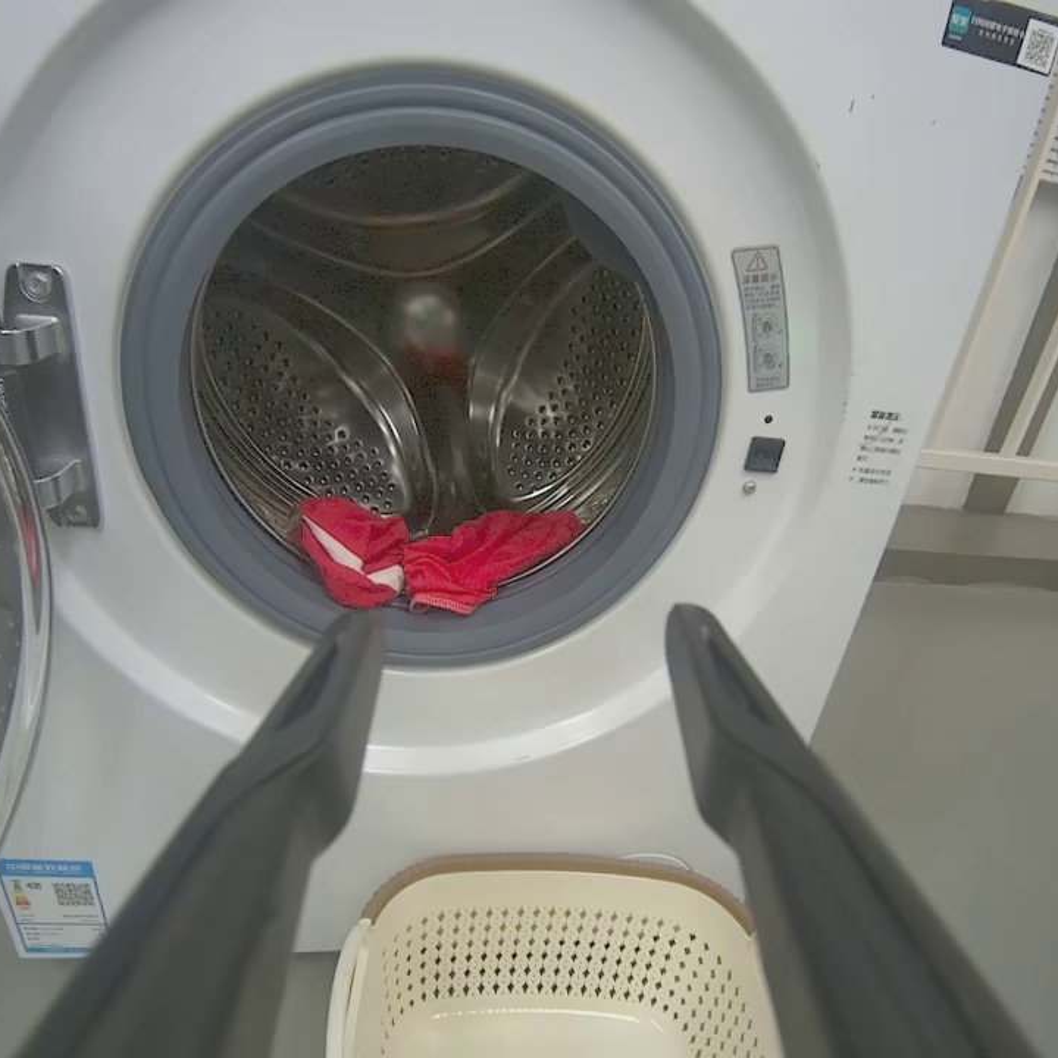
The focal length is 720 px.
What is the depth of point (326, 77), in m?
0.317
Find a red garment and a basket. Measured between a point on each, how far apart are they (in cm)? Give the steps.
Red garment: at (504, 541), depth ≈ 53.7 cm
Basket: at (570, 957), depth ≈ 56.7 cm
Gap in the image plane ≈ 33.5 cm
Depth gap = 56.7 - 53.7 = 3.0 cm
Distance = sqrt(gap in the image plane^2 + depth gap^2) = sqrt(33.5^2 + 3.0^2) = 33.6 cm
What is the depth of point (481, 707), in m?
0.501
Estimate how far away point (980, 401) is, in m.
1.430
